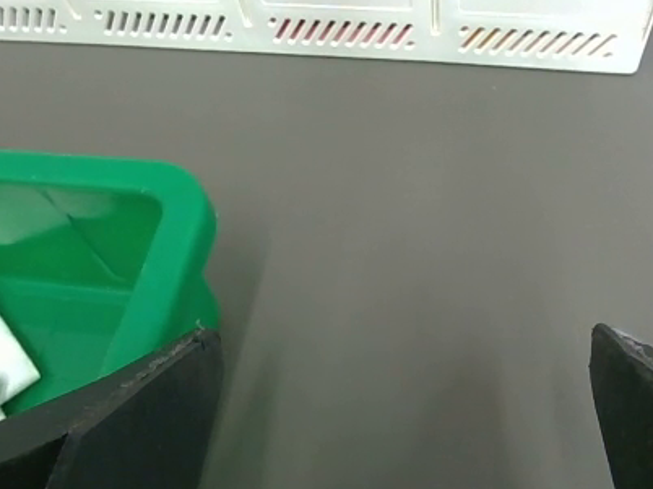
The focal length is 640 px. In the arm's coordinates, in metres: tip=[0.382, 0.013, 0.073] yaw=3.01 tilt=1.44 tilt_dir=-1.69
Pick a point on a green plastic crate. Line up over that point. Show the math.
Green plastic crate: at (85, 247)
Spot straight below the gripper: (413, 421)
Gap right in the image ≈ -0.104 m
Gap up in the image ≈ 0.048 m
Image right, in the arm's axes = (cos(yaw), sin(yaw)) = (cos(3.01), sin(3.01)) = (-0.991, 0.131)
Image up, in the arm's axes = (-sin(yaw), cos(yaw)) = (-0.131, -0.991)
Move = gap right × image right + gap up × image up = -0.104 × (-0.991, 0.131) + 0.048 × (-0.131, -0.991) = (0.097, -0.061) m
New position = tip + move = (0.382, 0.013) + (0.097, -0.061) = (0.479, -0.048) m
Length of the move = √(0.097² + (-0.061)²) = 0.115 m
Lined up before moving (within 0.02 m)? 0.115 ≥ 0.02, so no
